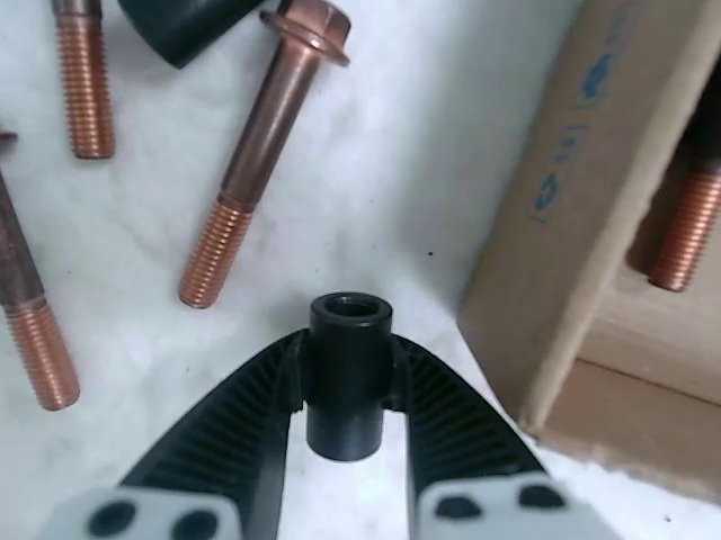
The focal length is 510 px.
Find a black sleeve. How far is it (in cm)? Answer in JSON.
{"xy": [344, 387], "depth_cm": 11.5}
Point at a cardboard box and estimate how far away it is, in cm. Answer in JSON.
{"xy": [596, 203], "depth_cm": 8.2}
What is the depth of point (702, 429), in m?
0.12
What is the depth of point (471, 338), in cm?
11.8
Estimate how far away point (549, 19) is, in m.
0.12
